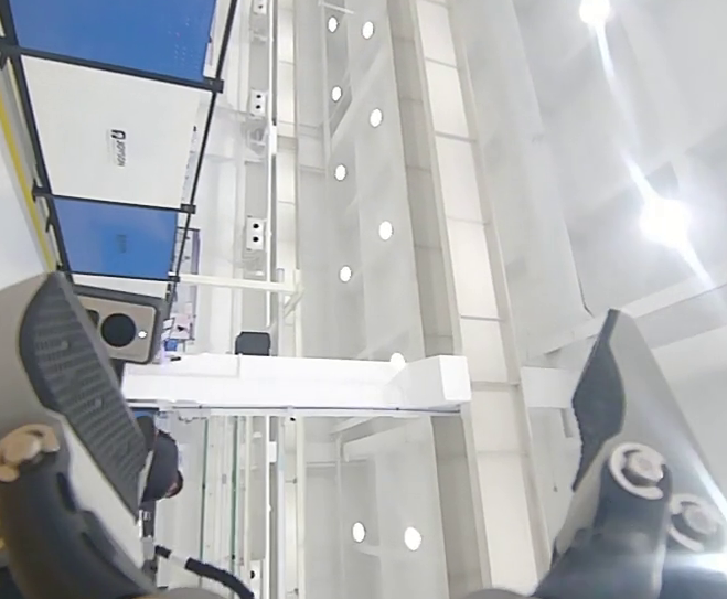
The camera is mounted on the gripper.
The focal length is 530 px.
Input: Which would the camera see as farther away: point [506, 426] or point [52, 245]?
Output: point [506, 426]
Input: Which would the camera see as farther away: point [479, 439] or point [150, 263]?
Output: point [479, 439]
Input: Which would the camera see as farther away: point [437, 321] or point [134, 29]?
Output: point [437, 321]
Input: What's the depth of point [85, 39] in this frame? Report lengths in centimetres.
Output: 257
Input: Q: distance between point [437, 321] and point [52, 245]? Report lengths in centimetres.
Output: 581
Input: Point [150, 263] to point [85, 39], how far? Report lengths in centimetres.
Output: 256
